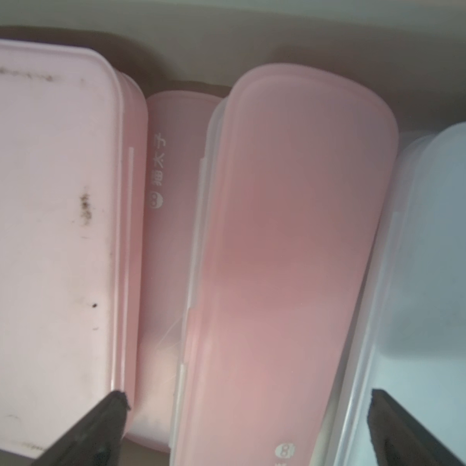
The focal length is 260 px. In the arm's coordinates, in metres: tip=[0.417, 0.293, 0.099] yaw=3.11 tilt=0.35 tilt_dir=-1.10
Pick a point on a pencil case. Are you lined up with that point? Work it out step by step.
Pencil case: at (283, 242)
Where the gripper would land: (259, 356)
Offset right in the image ≈ 0.009 m
Offset up in the image ≈ 0.049 m
Image right, in the arm's axes = (cos(yaw), sin(yaw)) = (cos(3.11), sin(3.11)) = (-1.000, 0.032)
Image up, in the arm's axes = (-sin(yaw), cos(yaw)) = (-0.032, -1.000)
Move = offset right × image right + offset up × image up = 0.009 × (-1.000, 0.032) + 0.049 × (-0.032, -1.000) = (-0.011, -0.049) m
Target = tip + move = (0.417, 0.293) + (-0.011, -0.049) = (0.406, 0.244) m
Length of the move = √((-0.011)² + (-0.049)²) = 0.050 m
Lined up (within 0.02 m)? 0.050 ≥ 0.02, so no
